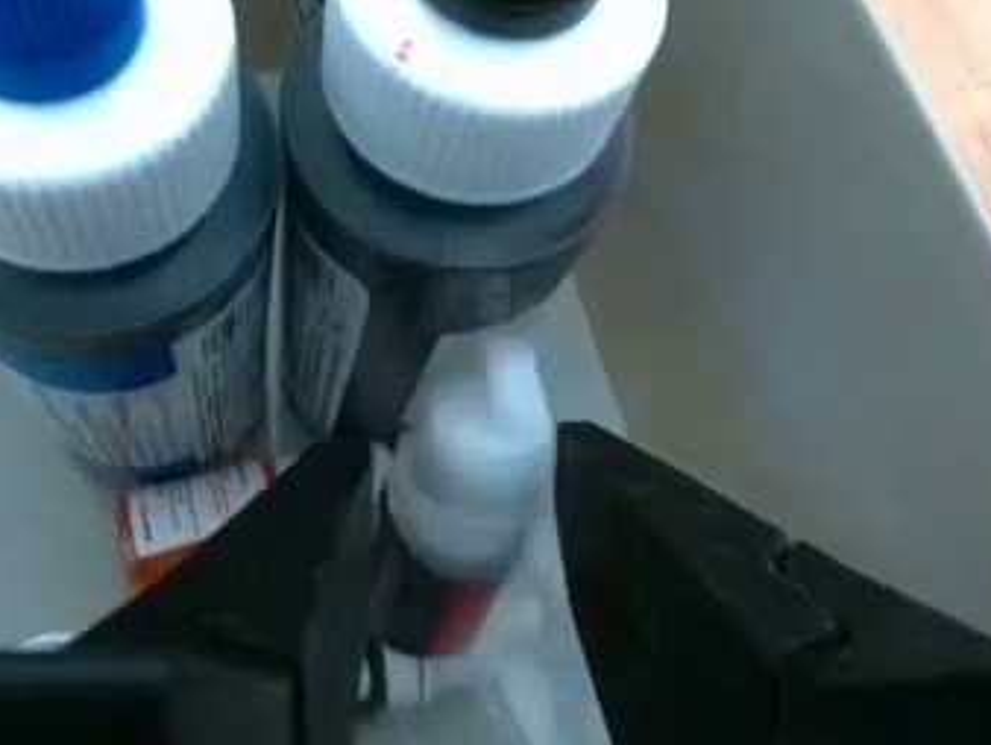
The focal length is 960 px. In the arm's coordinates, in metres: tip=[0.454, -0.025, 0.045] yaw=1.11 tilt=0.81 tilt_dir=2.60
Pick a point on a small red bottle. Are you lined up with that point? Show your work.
Small red bottle: at (464, 491)
Where the gripper would land if it went straight down: (467, 456)
Offset right in the image ≈ 0.000 m
Offset up in the image ≈ -0.004 m
Image right, in the arm's axes = (cos(yaw), sin(yaw)) = (cos(1.11), sin(1.11)) = (0.445, 0.896)
Image up, in the arm's axes = (-sin(yaw), cos(yaw)) = (-0.896, 0.445)
Move = offset right × image right + offset up × image up = 0.000 × (0.445, 0.896) + (-0.004) × (-0.896, 0.445) = (0.004, -0.002) m
New position = tip + move = (0.454, -0.025) + (0.004, -0.002) = (0.458, -0.027) m
Length of the move = √(0.004² + (-0.002)²) = 0.004 m
Lined up (within 0.02 m)? 0.004 < 0.02, so yes
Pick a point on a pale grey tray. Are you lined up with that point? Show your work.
Pale grey tray: at (840, 203)
Where the gripper would land if it went straight down: (467, 456)
Offset right in the image ≈ 0.044 m
Offset up in the image ≈ 0.028 m
Image right, in the arm's axes = (cos(yaw), sin(yaw)) = (cos(1.11), sin(1.11)) = (0.445, 0.896)
Image up, in the arm's axes = (-sin(yaw), cos(yaw)) = (-0.896, 0.445)
Move = offset right × image right + offset up × image up = 0.044 × (0.445, 0.896) + 0.028 × (-0.896, 0.445) = (-0.006, 0.052) m
New position = tip + move = (0.454, -0.025) + (-0.006, 0.052) = (0.448, 0.027) m
Length of the move = √((-0.006)² + 0.052²) = 0.052 m
Lined up (within 0.02 m)? 0.052 ≥ 0.02, so no
